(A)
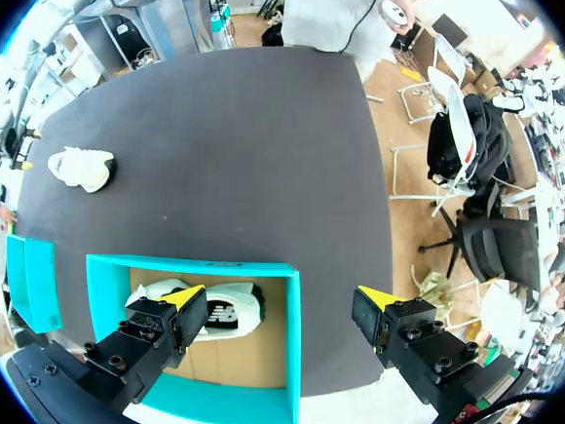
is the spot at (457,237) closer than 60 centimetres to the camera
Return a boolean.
False
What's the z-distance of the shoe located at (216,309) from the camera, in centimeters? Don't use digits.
Thirty-two centimetres
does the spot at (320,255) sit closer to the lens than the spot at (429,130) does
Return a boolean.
True
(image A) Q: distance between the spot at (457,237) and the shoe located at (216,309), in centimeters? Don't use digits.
One hundred forty-six centimetres
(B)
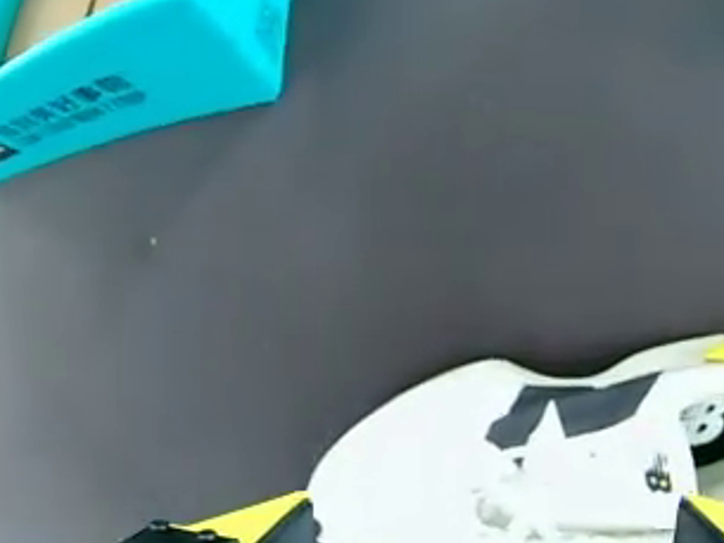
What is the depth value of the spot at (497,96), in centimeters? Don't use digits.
Thirty-one centimetres
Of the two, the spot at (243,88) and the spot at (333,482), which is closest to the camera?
The spot at (333,482)
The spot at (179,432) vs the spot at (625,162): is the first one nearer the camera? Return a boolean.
False
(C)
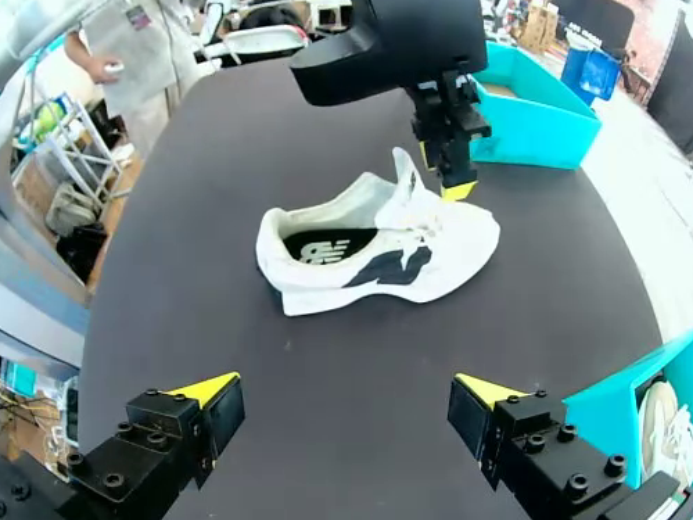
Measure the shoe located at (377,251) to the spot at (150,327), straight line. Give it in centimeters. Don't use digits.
Thirty-one centimetres
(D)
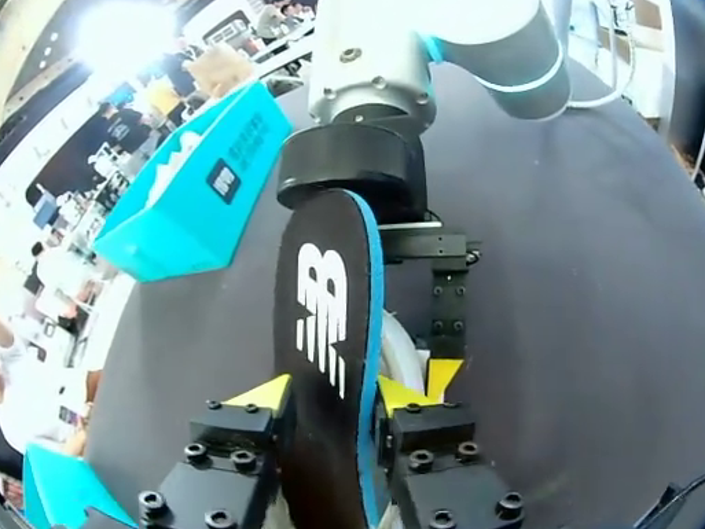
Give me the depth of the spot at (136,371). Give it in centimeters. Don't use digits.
Thirty-four centimetres
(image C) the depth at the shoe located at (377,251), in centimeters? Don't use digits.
Twenty-seven centimetres
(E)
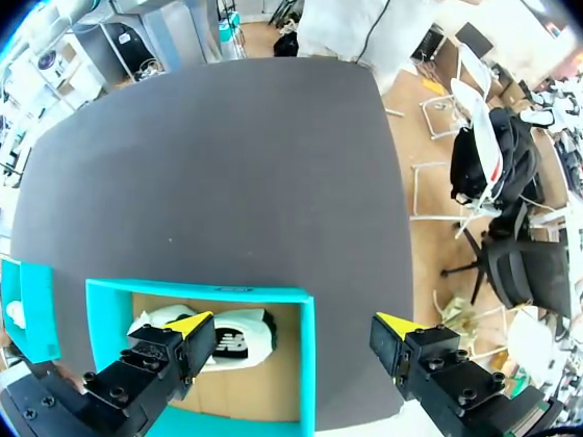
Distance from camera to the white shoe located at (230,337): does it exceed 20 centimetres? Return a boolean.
True
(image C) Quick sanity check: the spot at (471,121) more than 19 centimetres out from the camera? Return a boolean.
False
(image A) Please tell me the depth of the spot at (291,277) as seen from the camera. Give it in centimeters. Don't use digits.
Twenty-seven centimetres
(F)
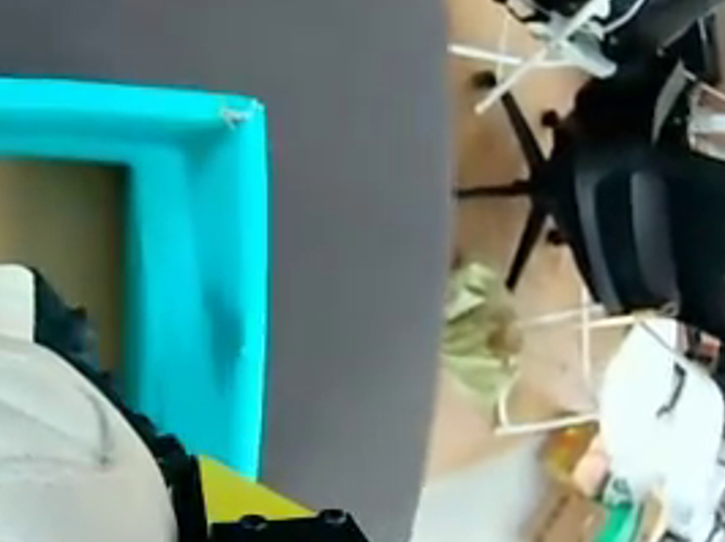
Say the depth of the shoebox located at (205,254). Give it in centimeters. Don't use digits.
Nineteen centimetres
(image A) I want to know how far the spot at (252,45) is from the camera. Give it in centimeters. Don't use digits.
One hundred forty-six centimetres
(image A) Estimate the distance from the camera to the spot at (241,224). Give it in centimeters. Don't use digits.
Forty centimetres
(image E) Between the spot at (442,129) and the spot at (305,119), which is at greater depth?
The spot at (442,129)
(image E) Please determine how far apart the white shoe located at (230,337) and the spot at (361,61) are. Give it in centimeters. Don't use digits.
Eighty-two centimetres
